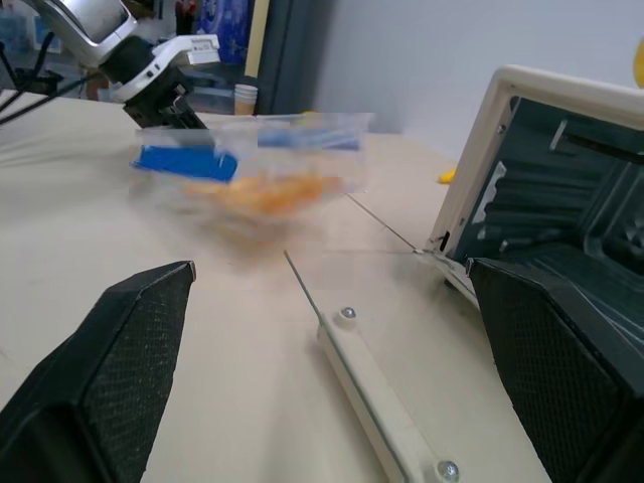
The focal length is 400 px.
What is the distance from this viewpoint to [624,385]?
0.179 feet

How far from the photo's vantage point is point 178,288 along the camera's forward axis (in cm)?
9.2

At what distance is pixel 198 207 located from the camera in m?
0.391

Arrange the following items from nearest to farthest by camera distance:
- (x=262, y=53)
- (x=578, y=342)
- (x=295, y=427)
(x=578, y=342) → (x=295, y=427) → (x=262, y=53)

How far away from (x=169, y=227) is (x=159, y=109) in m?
0.110

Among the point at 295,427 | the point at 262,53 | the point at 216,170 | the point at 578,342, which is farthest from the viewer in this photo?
the point at 262,53

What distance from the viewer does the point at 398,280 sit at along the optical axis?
34.8 cm

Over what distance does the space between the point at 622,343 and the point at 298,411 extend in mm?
174

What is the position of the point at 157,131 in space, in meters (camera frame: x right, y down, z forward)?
(-0.131, -0.090, 0.326)

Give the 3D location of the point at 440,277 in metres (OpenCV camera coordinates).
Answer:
(0.114, 0.034, 0.366)

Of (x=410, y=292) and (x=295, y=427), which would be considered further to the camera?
(x=410, y=292)

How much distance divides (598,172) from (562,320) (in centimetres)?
39.2

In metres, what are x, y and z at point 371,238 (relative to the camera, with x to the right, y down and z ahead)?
(0.057, -0.001, 0.413)

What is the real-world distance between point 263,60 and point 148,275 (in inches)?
43.07

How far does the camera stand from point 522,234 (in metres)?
0.373

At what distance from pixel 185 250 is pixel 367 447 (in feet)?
0.677

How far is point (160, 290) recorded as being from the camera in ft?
0.266

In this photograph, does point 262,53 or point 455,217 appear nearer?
point 455,217

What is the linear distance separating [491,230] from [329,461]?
25.0 centimetres

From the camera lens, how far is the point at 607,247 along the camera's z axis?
0.407m

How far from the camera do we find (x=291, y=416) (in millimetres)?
204

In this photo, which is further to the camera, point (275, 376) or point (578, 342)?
point (275, 376)

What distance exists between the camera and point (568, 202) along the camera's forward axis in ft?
1.246
